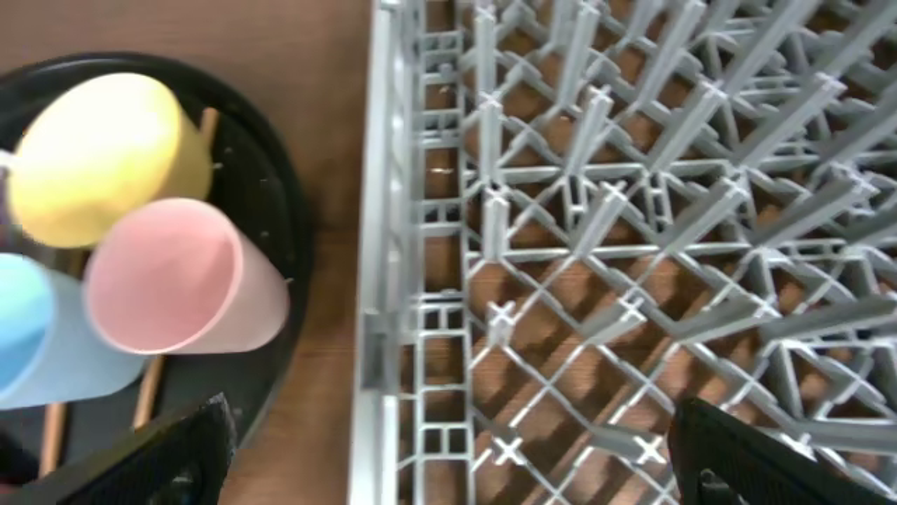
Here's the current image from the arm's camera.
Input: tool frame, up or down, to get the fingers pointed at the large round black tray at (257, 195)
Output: down
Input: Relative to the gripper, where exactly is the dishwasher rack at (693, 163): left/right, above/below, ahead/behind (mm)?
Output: right 153 / up 4 / forward 208
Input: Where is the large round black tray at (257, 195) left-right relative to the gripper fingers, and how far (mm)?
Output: left 133
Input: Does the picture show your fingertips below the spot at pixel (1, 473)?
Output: no
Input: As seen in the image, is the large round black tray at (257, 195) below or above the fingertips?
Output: above
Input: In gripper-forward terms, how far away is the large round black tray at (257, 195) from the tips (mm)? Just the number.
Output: 232
